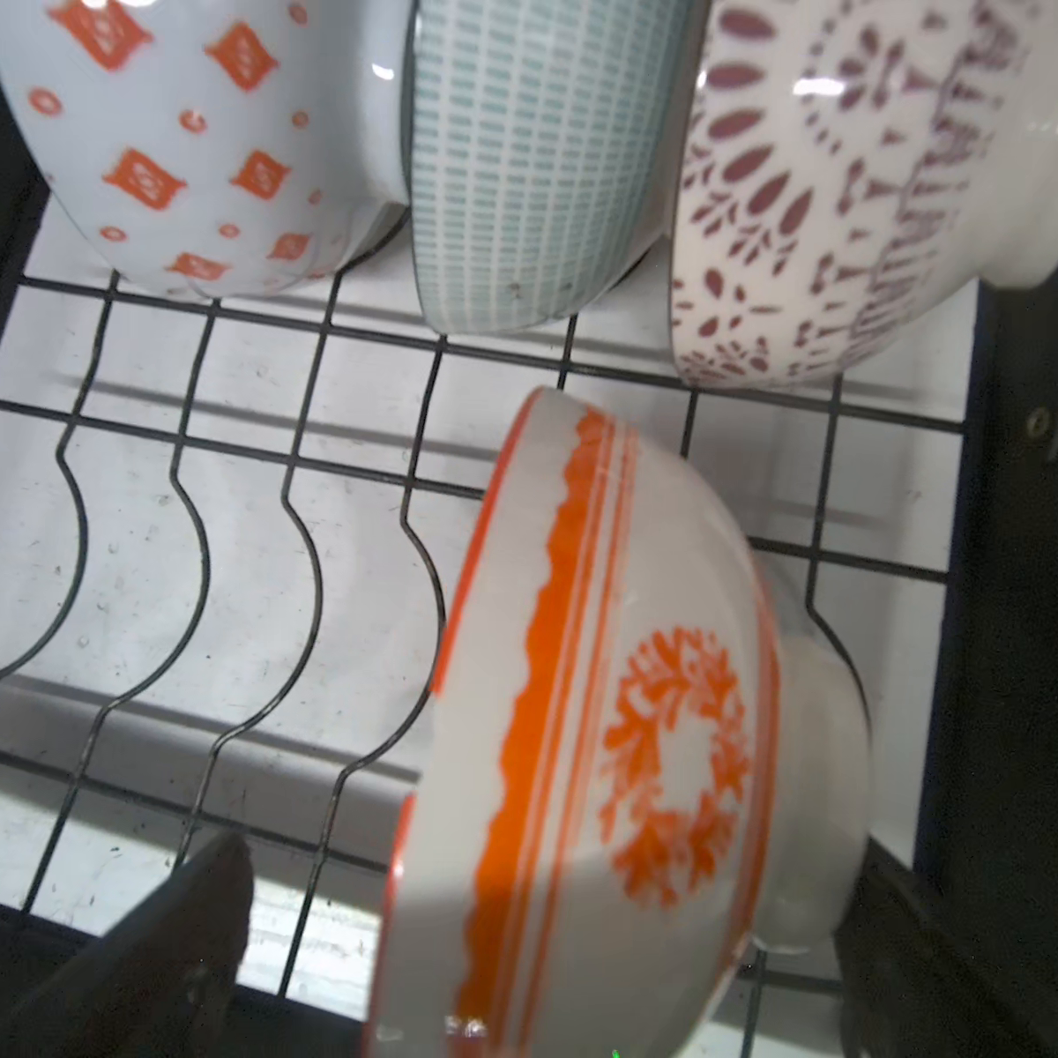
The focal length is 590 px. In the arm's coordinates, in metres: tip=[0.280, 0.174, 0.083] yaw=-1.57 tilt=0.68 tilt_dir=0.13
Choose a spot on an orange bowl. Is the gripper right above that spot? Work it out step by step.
Orange bowl: pixel (614, 733)
Where the gripper would land: (570, 774)
Gap right in the image ≈ 0.011 m
Gap up in the image ≈ 0.023 m
Image right, in the arm's axes = (cos(yaw), sin(yaw)) = (cos(-1.57), sin(-1.57)) = (0.001, -1.000)
Image up, in the arm's axes = (-sin(yaw), cos(yaw)) = (1.000, 0.001)
Move = gap right × image right + gap up × image up = 0.011 × (0.001, -1.000) + 0.023 × (1.000, 0.001) = (0.023, -0.011) m
New position = tip + move = (0.280, 0.174) + (0.023, -0.011) = (0.303, 0.163) m
Distance to move = √(0.023² + (-0.011)²) = 0.025 m
Lined up (within 0.02 m)? 0.025 ≥ 0.02, so no
